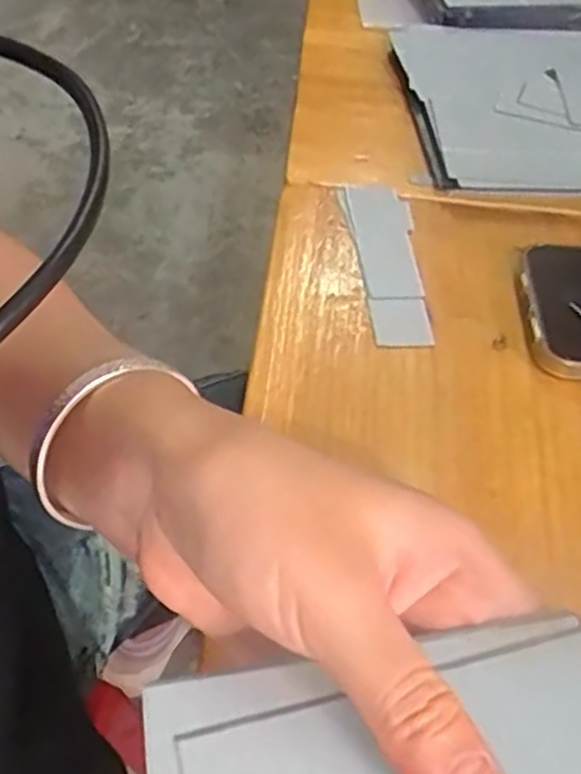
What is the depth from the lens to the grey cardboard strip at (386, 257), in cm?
36.3
